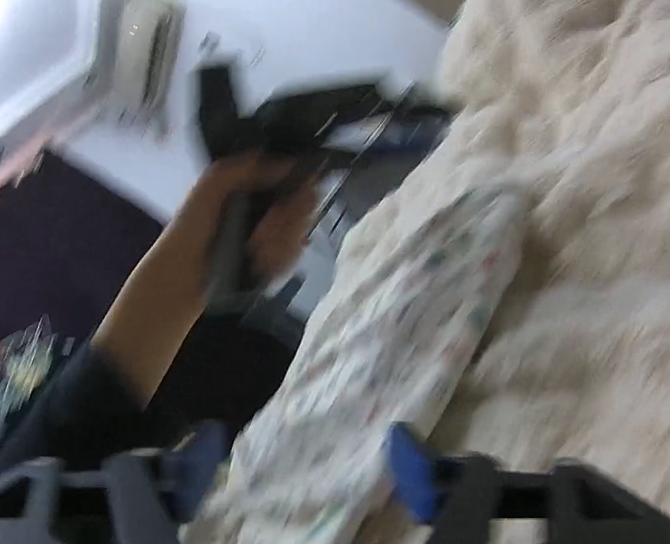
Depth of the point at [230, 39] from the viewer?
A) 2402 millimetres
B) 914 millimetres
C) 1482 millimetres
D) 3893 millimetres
A
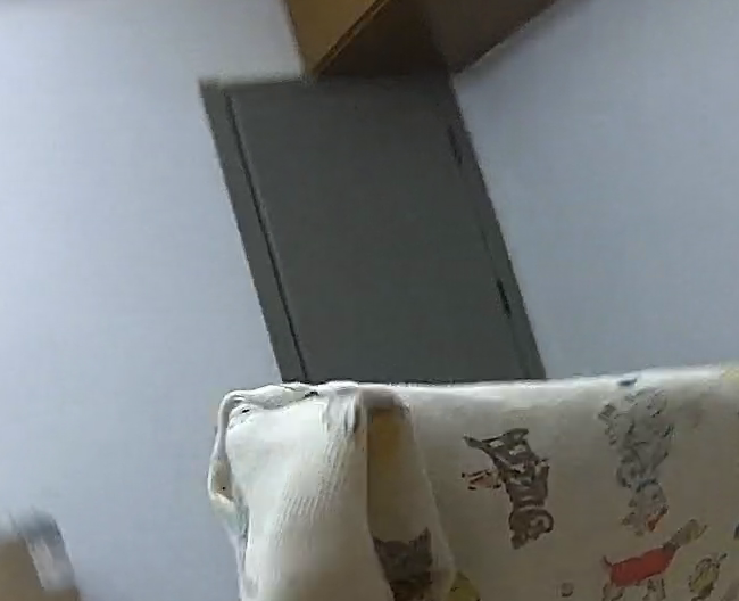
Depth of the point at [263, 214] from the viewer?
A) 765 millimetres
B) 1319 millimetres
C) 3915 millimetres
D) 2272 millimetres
D
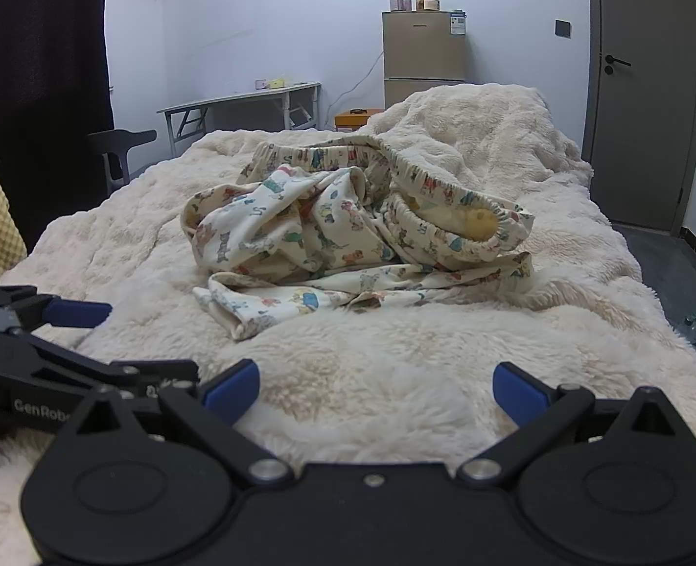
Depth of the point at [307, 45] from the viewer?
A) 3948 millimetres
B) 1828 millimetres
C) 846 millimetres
B
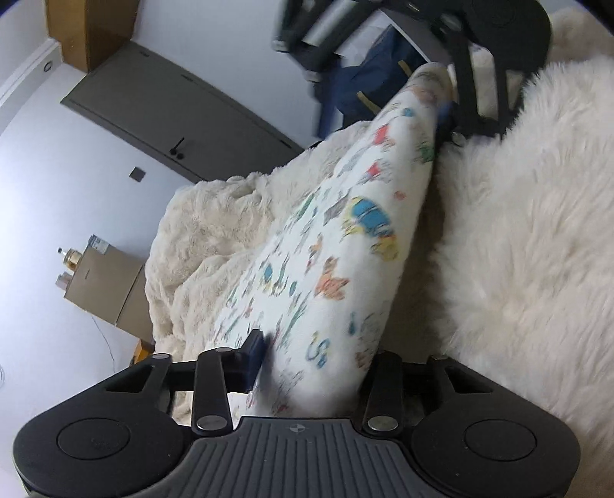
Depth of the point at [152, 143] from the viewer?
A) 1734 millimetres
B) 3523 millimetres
A
